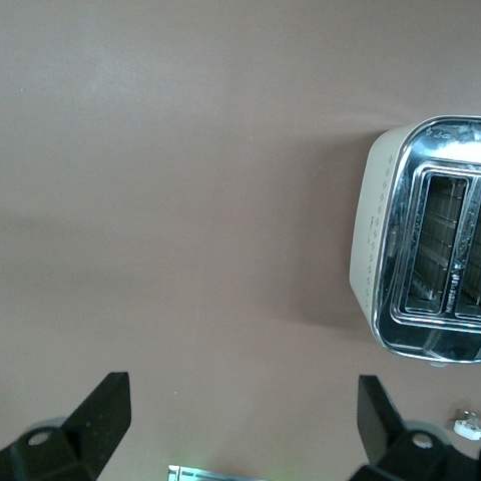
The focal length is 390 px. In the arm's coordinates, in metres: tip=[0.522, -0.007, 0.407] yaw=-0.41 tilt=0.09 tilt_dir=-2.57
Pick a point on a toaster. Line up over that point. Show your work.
Toaster: pixel (456, 190)
Where the gripper would land: (276, 229)
Offset right in the image ≈ 0.183 m
Offset up in the image ≈ 0.064 m
Image right, in the arm's axes = (cos(yaw), sin(yaw)) = (cos(-0.41), sin(-0.41)) = (0.917, -0.399)
Image up, in the arm's axes = (-sin(yaw), cos(yaw)) = (0.399, 0.917)
Move = offset right × image right + offset up × image up = 0.183 × (0.917, -0.399) + 0.064 × (0.399, 0.917) = (0.193, -0.014) m
New position = tip + move = (0.522, -0.007) + (0.193, -0.014) = (0.715, -0.021) m
Distance to move = √(0.193² + (-0.014)²) = 0.194 m
Already lined up (within 0.02 m)? 0.194 ≥ 0.02, so no
